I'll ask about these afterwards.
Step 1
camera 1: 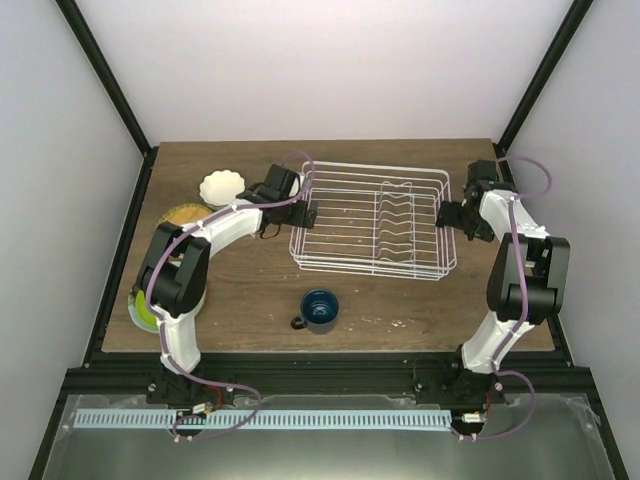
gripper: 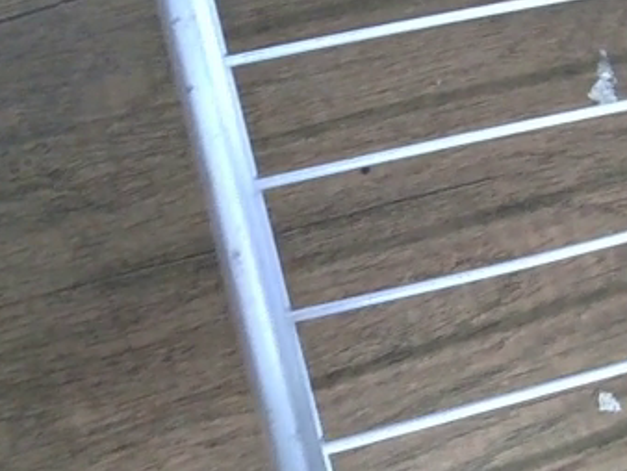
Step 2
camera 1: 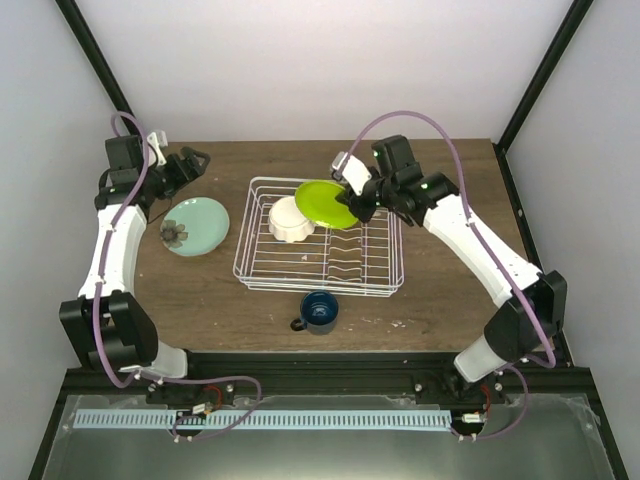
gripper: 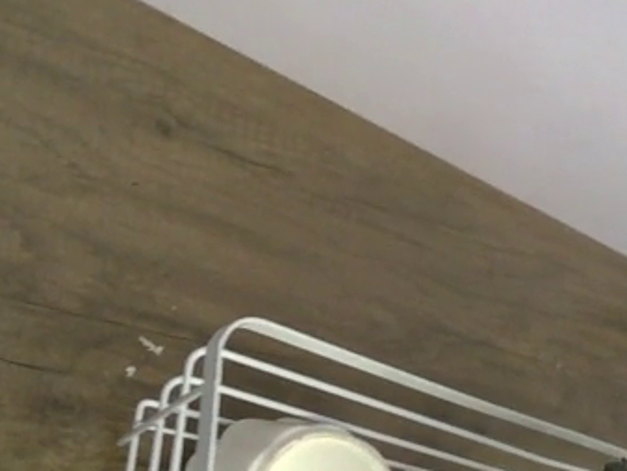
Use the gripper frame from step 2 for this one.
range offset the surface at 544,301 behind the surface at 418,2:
0.200 meters
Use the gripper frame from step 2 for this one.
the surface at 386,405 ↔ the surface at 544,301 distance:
0.298 meters
